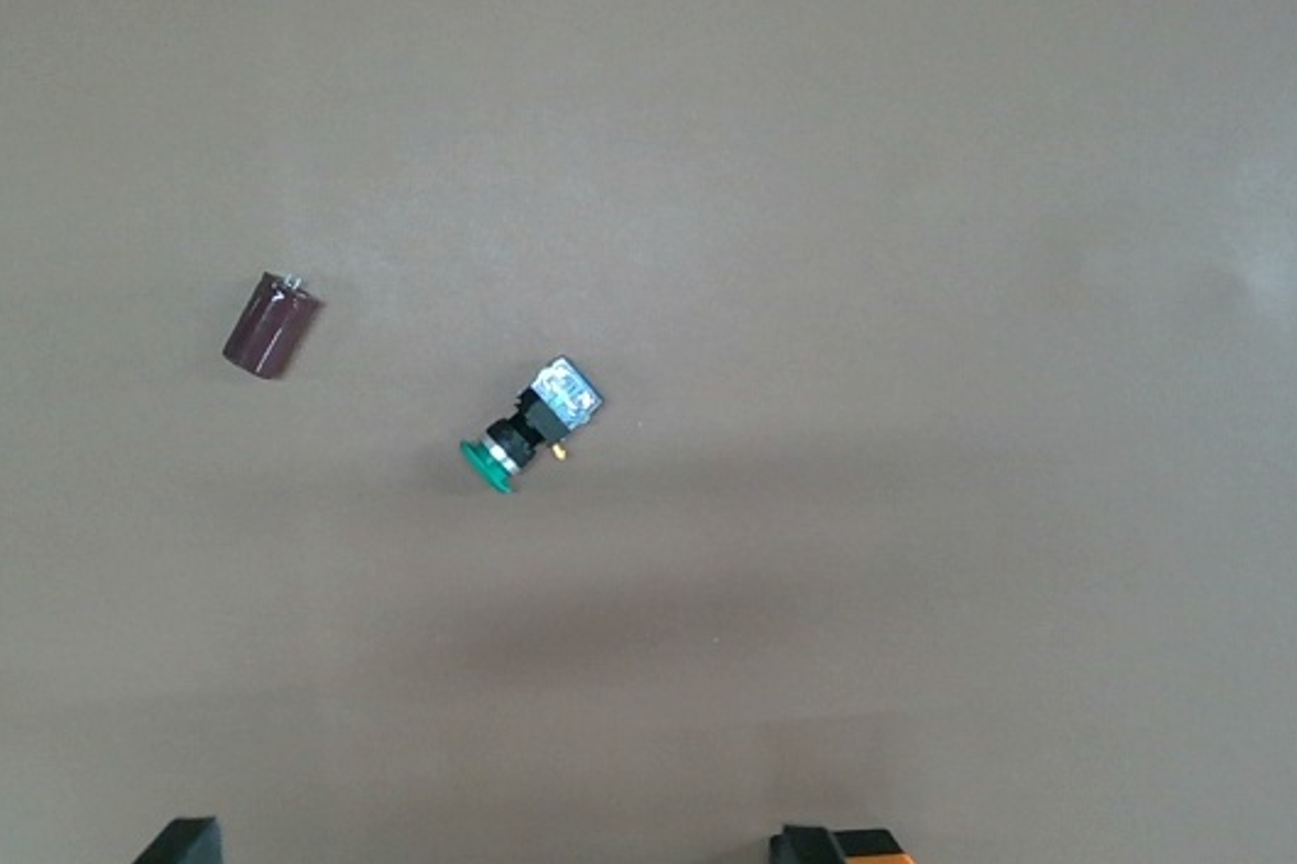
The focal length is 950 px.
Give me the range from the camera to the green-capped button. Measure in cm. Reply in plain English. Roughly 51.8 cm from the viewpoint.
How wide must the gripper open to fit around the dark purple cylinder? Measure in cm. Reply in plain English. About 3.4 cm across.
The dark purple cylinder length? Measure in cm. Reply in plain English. I make the dark purple cylinder about 5.4 cm.
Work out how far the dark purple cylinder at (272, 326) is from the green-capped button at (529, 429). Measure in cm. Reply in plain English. Around 14.8 cm, point to point.
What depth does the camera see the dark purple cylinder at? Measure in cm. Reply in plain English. Approximately 50.5 cm.
